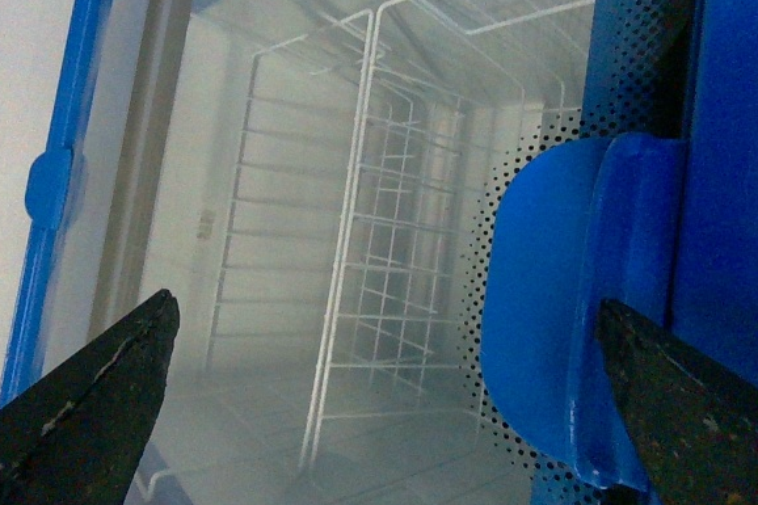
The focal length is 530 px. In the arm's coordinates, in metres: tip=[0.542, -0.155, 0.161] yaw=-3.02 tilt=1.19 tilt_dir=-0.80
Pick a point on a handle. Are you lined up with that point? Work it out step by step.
Handle: pixel (561, 325)
Going straight down, the gripper lands at: (510, 323)
Gap right in the image ≈ 0.014 m
Gap up in the image ≈ -0.002 m
Image right, in the arm's axes = (cos(yaw), sin(yaw)) = (cos(-3.02), sin(-3.02)) = (-0.993, -0.121)
Image up, in the arm's axes = (-sin(yaw), cos(yaw)) = (0.121, -0.993)
Move = gap right · image right + gap up · image up = 0.014 · (-0.993, -0.121) + (-0.002) · (0.121, -0.993) = (-0.014, 0.000) m
Target = tip + move = (0.542, -0.155) + (-0.014, 0.000) = (0.528, -0.155) m
Distance to move = √((-0.014)² + 0.000²) = 0.014 m
Lined up (within 0.02 m)? 0.014 < 0.02, so yes
